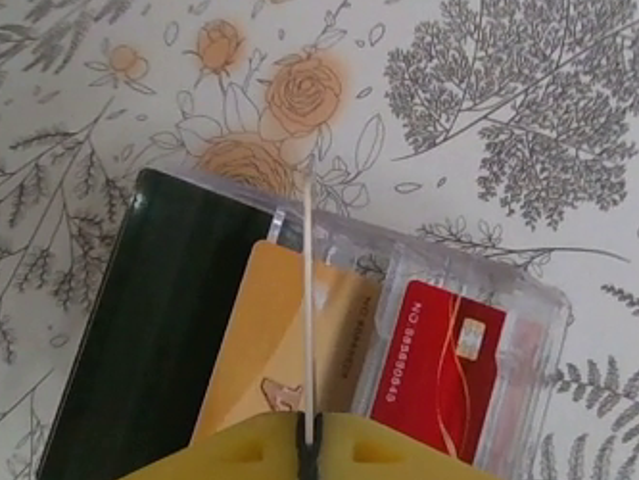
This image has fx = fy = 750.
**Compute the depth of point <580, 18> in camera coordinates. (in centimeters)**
Depth: 25.3 centimeters.

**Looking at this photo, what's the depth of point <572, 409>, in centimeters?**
The depth is 23.5 centimeters.

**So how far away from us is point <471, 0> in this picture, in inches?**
Depth: 10.3 inches.

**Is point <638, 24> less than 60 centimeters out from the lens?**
yes

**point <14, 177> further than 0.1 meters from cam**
yes

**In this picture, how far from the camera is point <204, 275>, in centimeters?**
The camera is 20.1 centimeters from point <204, 275>.

